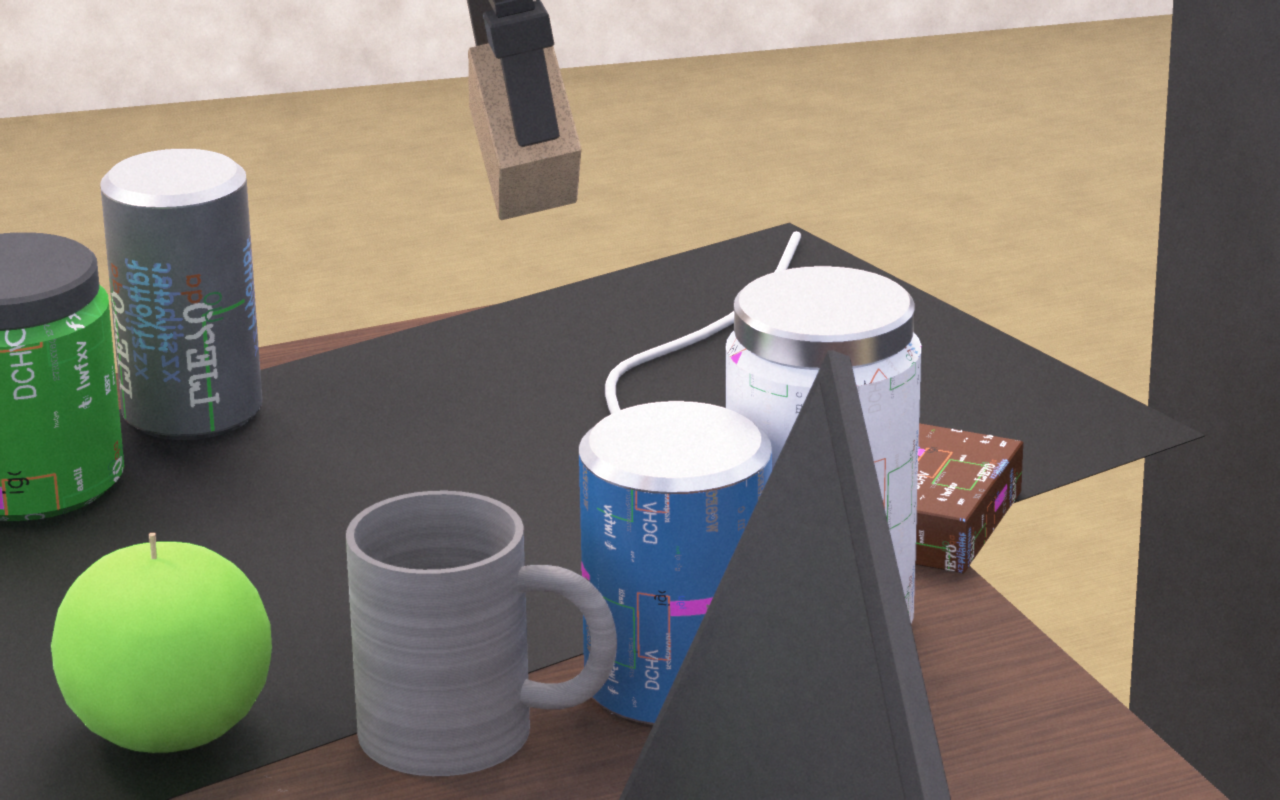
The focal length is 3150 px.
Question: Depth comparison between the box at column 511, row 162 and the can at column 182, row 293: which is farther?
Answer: the can

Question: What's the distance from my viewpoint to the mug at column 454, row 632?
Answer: approximately 3.8 ft

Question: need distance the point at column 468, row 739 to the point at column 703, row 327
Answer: approximately 1.4 ft

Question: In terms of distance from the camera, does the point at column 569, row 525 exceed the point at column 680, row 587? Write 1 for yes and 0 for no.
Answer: 1

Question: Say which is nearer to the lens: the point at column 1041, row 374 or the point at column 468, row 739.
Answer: the point at column 468, row 739

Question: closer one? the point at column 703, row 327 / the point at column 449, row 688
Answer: the point at column 449, row 688

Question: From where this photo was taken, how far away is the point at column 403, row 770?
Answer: approximately 3.9 ft

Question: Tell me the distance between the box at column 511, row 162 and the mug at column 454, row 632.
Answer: approximately 0.6 ft

